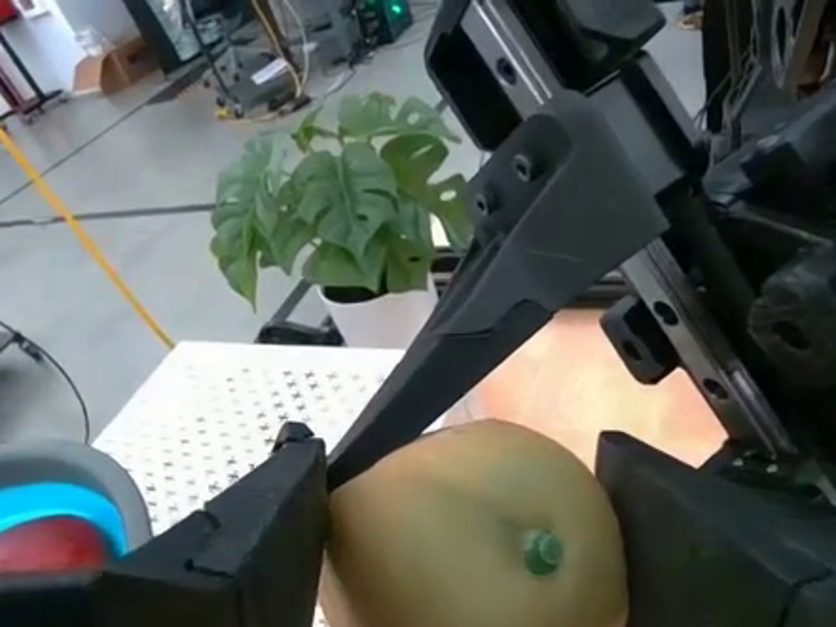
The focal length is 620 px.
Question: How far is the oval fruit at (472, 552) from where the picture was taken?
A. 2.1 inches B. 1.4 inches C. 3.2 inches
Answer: C.

